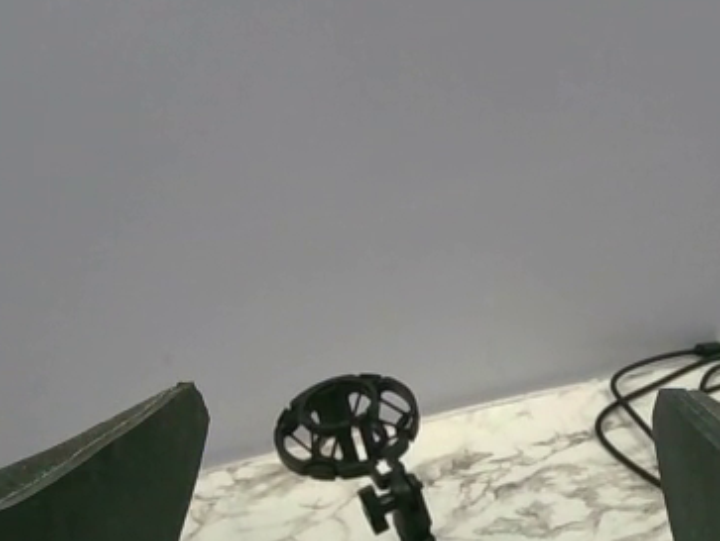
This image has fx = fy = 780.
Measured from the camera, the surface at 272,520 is 70.7 cm away.
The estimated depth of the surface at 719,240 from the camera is 75.0 cm.
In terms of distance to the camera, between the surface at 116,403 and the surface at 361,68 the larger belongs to the surface at 116,403.
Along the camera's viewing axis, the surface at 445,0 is 63.2 cm out.
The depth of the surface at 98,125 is 65.2 cm.
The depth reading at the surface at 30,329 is 72.1 cm.
